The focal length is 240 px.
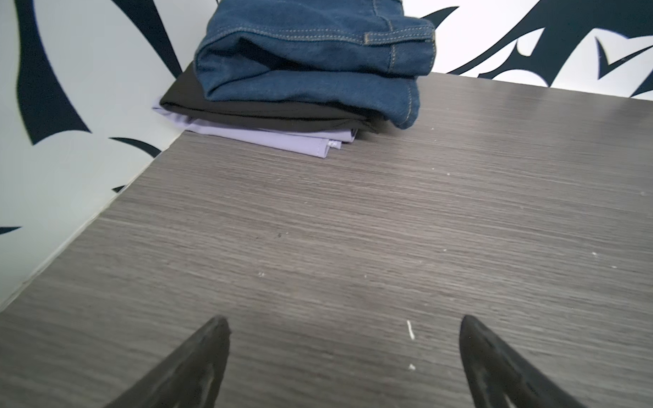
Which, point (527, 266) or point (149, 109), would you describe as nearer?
point (527, 266)

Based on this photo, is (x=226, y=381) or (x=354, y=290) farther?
(x=354, y=290)

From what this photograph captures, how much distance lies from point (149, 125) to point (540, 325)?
417mm

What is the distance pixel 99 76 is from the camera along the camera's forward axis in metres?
0.25

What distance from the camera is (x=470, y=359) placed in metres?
0.09

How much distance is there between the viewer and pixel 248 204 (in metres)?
0.20

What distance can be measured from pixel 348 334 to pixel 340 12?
0.26 m

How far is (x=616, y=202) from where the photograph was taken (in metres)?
0.21

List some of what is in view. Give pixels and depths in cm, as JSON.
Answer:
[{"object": "lavender skirt", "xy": [285, 139], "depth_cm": 24.1}, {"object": "denim skirt", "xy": [312, 54], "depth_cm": 21.0}, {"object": "black skirt", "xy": [271, 111], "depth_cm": 21.6}]

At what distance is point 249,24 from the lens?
0.663ft

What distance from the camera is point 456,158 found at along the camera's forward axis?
0.24 metres

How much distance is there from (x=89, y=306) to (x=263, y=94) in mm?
183

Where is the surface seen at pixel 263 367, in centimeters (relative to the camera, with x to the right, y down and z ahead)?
(-3.3, 8.2, 13.2)

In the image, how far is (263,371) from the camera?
13.1 centimetres

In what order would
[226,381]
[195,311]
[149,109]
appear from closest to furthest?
[226,381]
[195,311]
[149,109]

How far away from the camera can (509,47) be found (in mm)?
360

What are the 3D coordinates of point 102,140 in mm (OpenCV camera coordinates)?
(-230, -62, 255)

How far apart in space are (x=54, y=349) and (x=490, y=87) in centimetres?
51.6
